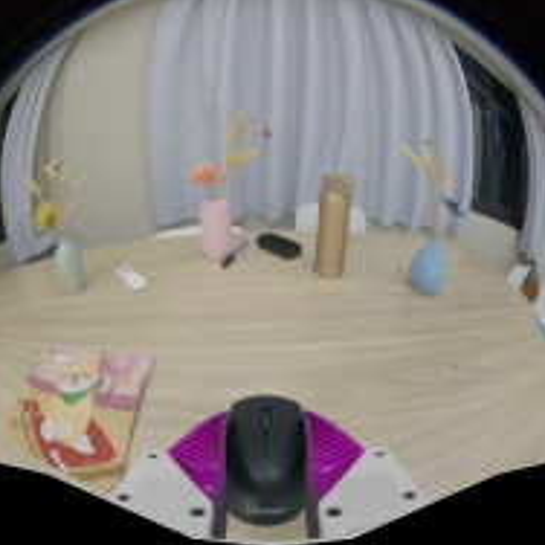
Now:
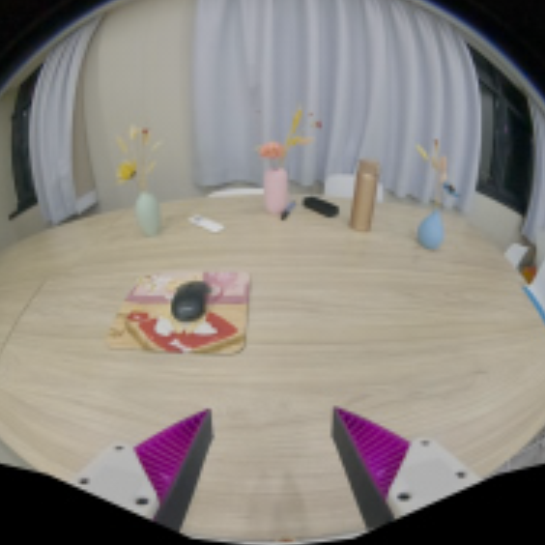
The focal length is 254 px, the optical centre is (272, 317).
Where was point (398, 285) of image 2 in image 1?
[380, 366]
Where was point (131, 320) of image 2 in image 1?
[26, 410]
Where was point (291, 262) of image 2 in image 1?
[215, 336]
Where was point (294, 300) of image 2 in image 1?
[202, 408]
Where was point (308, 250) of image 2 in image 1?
[246, 315]
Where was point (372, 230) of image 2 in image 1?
[345, 274]
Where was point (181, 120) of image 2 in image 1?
[136, 149]
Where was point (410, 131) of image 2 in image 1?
[394, 146]
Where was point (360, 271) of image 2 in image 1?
[321, 346]
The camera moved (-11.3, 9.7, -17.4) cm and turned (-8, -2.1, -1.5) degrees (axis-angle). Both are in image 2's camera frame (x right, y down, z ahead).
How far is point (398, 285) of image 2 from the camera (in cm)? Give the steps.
In image 1: (380, 366)
Lens distortion: too large to triangulate
Depth ≈ 50.7 cm
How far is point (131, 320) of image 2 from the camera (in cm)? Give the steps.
In image 1: (26, 410)
Lens distortion: too large to triangulate
Depth ≈ 41.8 cm
